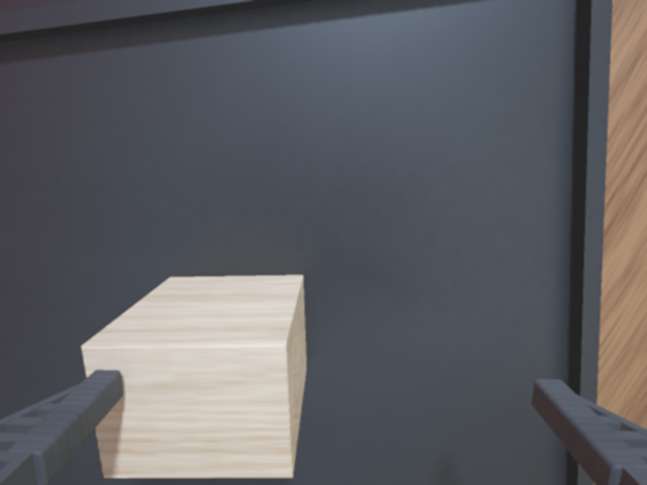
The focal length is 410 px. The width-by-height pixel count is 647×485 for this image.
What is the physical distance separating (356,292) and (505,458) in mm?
100

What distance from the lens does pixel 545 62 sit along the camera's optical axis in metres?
0.14

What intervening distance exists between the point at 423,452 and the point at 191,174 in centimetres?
15.1

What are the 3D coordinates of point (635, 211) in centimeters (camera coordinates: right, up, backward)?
(11.8, 1.2, -15.4)

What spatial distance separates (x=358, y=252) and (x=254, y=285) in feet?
0.14

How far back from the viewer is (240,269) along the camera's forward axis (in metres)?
0.16

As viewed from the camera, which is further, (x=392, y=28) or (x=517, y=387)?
(x=517, y=387)

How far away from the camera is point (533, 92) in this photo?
0.14m

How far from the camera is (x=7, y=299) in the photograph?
0.17 m

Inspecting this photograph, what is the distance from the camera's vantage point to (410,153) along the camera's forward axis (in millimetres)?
148

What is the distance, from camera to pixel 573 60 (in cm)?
14.0

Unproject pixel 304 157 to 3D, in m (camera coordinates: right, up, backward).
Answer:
(-0.007, 0.031, -0.150)

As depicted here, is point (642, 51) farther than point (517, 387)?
No

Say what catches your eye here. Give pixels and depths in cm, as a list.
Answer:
- tray (330,183): 15.1 cm
- block (205,379): 10.5 cm

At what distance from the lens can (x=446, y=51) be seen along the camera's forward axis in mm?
140

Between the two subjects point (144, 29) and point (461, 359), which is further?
point (461, 359)

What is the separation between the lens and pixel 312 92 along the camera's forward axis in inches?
5.69

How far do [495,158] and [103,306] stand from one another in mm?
163
